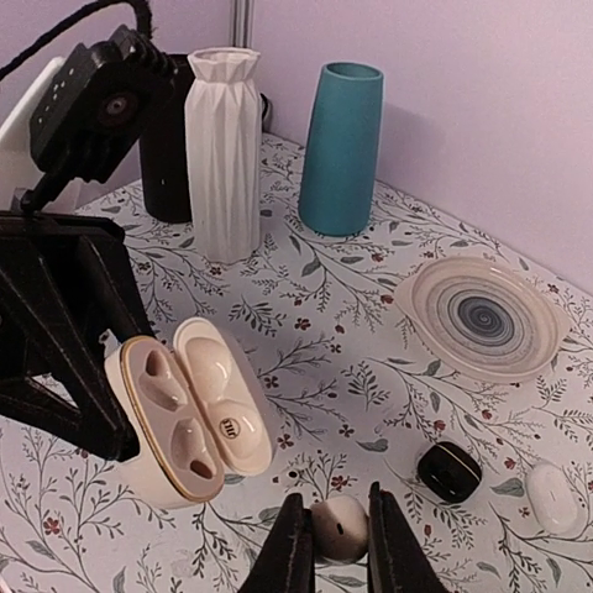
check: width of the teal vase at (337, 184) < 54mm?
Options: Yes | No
No
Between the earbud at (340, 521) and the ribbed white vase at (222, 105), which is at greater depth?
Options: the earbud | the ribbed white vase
the ribbed white vase
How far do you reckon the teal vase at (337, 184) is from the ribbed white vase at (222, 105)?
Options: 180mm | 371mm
180mm
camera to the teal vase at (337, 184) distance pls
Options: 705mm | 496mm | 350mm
496mm
